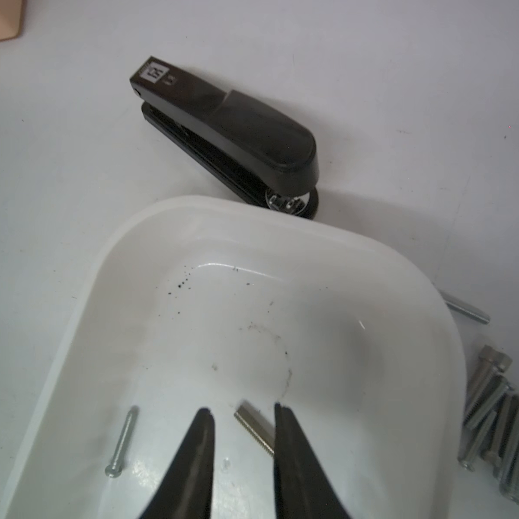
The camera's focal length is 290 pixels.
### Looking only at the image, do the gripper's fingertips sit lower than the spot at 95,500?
no

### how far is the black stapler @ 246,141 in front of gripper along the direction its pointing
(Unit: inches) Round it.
about 4 inches

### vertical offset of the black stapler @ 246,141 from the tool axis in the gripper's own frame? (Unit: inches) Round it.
3 inches up

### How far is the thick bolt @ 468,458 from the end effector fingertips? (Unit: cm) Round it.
about 14 centimeters

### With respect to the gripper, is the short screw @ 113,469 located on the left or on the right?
left

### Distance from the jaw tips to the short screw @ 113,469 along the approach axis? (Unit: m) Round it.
about 0.04 meters

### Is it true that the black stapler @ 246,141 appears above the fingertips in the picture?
yes

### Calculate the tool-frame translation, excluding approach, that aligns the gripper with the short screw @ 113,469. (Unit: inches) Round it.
3 inches left and 4 inches down

